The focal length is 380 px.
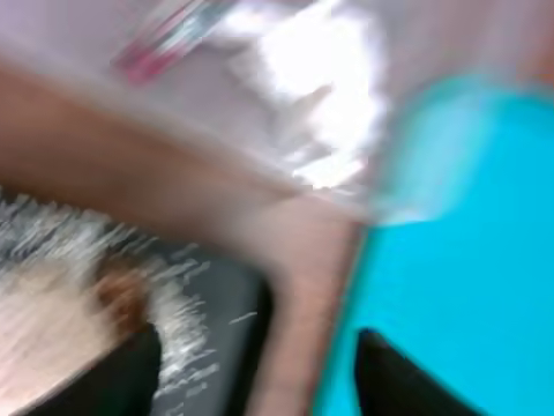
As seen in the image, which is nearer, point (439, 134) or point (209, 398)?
point (209, 398)

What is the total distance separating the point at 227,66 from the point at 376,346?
7.92 inches

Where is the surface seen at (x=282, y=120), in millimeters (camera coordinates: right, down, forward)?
(3, -54, 232)

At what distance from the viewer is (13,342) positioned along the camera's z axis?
217 millimetres

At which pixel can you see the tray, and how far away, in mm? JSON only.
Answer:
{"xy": [223, 324], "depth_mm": 246}

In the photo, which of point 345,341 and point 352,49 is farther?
point 345,341

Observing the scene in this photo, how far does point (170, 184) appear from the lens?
0.771 ft

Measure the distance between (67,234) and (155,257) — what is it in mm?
54

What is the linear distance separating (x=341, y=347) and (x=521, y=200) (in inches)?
6.83

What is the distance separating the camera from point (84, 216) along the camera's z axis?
224mm

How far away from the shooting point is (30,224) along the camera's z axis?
8.52 inches

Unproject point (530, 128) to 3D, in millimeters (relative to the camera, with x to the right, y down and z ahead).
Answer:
(187, -59, 285)

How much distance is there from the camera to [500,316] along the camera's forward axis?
11.46 inches

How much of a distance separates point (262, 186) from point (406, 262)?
11.7 centimetres

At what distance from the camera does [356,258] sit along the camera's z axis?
0.27 m

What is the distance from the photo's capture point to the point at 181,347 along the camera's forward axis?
0.789 ft

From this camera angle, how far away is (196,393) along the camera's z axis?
24.6 centimetres
